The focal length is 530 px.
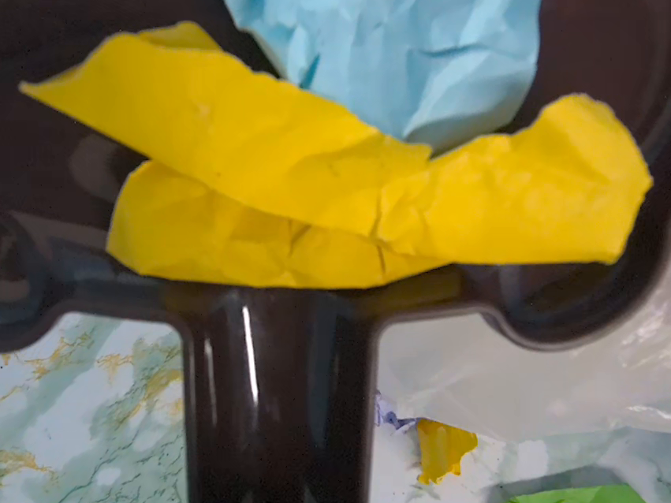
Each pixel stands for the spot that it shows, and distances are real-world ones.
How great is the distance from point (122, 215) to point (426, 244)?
4.4 centimetres

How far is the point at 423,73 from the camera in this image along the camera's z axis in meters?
0.082

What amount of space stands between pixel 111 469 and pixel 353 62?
0.374 m

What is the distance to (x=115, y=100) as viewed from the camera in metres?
0.067

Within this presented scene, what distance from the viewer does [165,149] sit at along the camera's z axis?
69mm

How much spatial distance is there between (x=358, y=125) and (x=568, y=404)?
0.119 meters

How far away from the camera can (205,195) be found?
0.076 m

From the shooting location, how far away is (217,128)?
6.9 centimetres

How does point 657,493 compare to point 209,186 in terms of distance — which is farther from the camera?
point 657,493

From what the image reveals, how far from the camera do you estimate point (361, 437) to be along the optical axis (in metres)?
0.082

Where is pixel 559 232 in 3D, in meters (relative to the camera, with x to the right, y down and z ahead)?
(0.031, -0.002, 0.080)

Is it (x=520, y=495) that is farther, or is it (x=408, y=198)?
(x=520, y=495)

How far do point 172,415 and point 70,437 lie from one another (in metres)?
0.078

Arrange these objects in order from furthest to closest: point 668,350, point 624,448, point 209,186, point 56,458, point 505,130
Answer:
point 624,448
point 56,458
point 668,350
point 505,130
point 209,186

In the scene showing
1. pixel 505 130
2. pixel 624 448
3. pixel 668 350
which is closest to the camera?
pixel 505 130

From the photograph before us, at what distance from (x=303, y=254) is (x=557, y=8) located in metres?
0.060

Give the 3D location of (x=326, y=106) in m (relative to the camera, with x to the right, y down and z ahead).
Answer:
(-0.002, -0.018, 0.071)

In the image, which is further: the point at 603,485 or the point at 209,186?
the point at 603,485

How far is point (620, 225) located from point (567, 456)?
0.357 m

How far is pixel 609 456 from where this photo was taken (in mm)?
389

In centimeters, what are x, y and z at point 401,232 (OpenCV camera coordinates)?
(0.9, -0.3, 7.7)

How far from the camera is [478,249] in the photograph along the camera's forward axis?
7.9cm

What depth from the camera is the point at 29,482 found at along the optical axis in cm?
36.1
